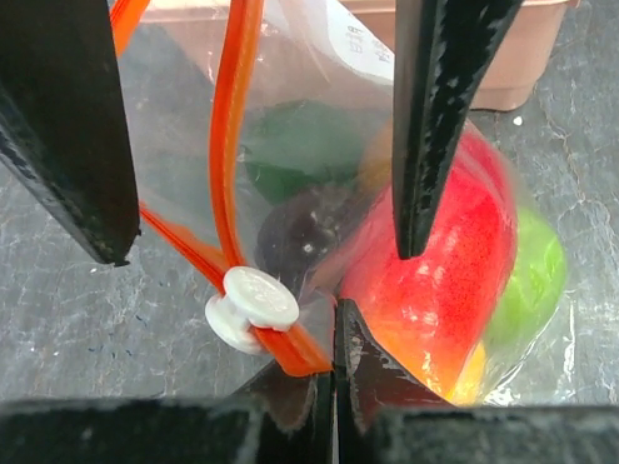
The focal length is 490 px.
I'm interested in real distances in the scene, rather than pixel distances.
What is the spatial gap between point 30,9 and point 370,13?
220 millimetres

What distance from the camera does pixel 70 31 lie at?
90 millimetres

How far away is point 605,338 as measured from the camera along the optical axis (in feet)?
0.973

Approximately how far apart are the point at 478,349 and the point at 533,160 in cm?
21.3

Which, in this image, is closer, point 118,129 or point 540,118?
point 118,129

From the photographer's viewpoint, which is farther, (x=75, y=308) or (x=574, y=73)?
(x=75, y=308)

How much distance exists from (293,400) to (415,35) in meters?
0.056

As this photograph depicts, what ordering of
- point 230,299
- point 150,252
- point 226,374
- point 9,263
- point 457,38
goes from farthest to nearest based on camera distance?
point 9,263, point 150,252, point 226,374, point 230,299, point 457,38

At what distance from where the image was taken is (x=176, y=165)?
1.432ft

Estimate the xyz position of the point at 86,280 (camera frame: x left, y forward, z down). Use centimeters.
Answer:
(18.7, 42.1, 4.1)

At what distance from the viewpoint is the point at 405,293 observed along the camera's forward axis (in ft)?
0.589

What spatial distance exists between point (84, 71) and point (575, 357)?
31.4 cm

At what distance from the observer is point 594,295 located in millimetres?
307

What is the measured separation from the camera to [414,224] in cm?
8.7

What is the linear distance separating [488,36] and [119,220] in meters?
0.078

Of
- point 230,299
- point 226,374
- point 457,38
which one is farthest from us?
point 226,374

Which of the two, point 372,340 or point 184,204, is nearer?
point 372,340

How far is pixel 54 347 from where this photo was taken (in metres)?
0.408

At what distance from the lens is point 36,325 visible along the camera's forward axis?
419 millimetres

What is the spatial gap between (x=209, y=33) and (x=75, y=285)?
0.796 ft

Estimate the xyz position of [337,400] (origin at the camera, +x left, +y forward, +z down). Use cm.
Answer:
(-0.5, 8.2, 2.9)

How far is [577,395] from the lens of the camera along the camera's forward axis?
0.290 m

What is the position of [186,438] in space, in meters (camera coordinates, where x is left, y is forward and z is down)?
(0.008, 0.032, 0.014)
